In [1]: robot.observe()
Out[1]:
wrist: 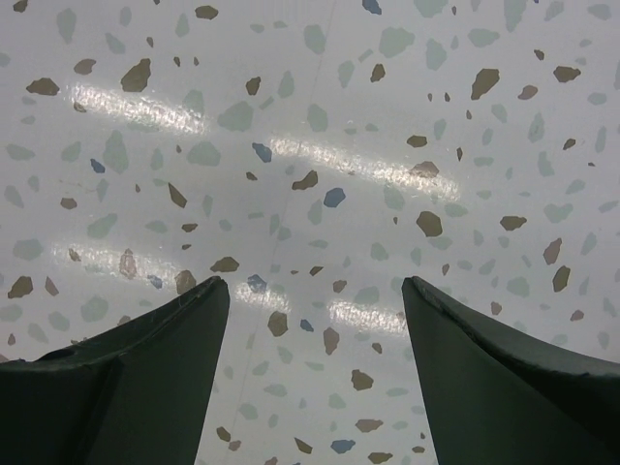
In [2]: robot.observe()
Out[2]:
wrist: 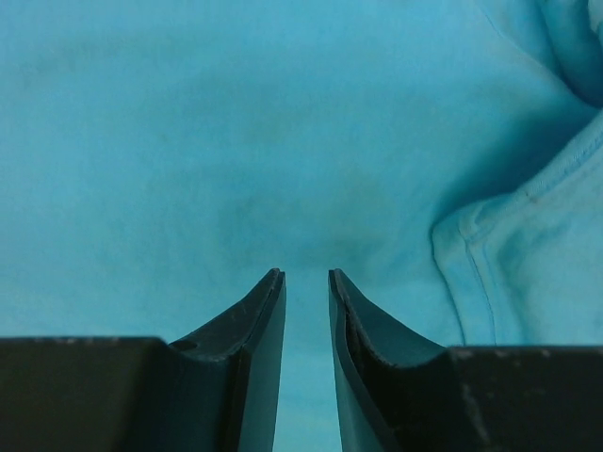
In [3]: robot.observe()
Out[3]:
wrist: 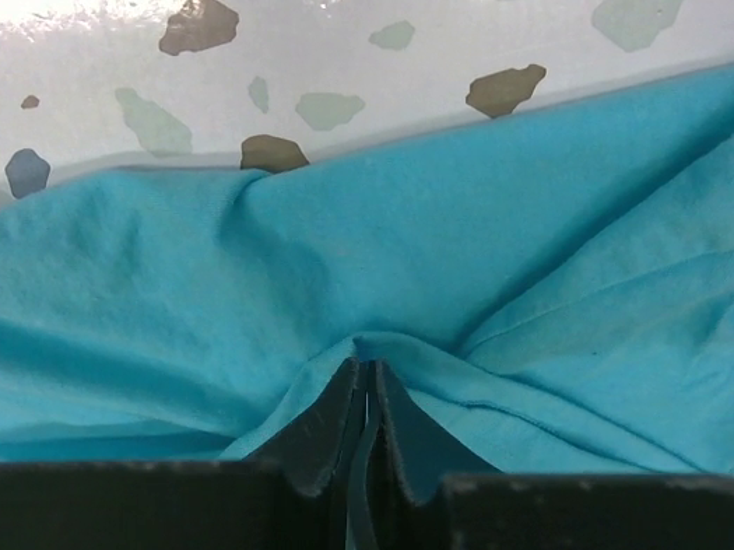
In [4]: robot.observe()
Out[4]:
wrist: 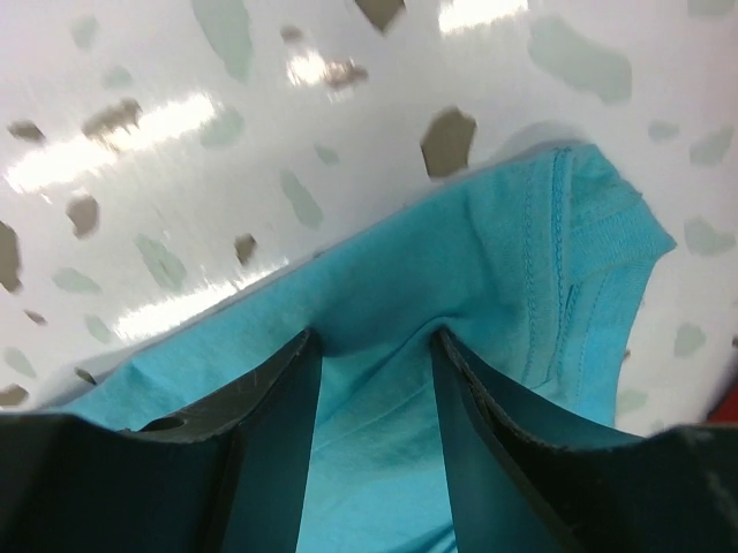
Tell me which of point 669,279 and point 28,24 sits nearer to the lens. point 28,24
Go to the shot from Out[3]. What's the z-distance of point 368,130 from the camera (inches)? approximately 5.7 inches
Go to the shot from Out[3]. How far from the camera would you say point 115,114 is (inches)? approximately 5.8 inches
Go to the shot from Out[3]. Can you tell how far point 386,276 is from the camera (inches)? approximately 6.1 inches
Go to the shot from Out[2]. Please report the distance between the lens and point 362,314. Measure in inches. approximately 3.7 inches
